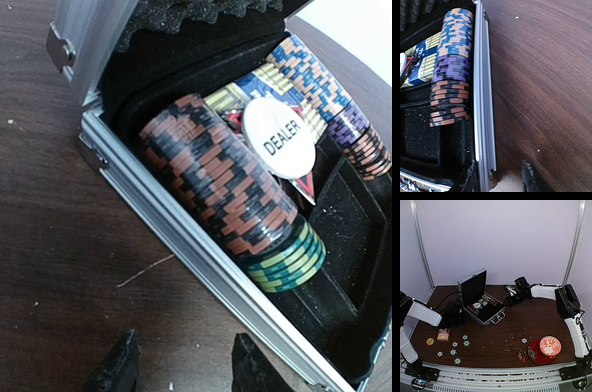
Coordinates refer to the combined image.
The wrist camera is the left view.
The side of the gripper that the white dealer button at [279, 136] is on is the right.
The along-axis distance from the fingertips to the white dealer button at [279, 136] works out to 2.7 in.
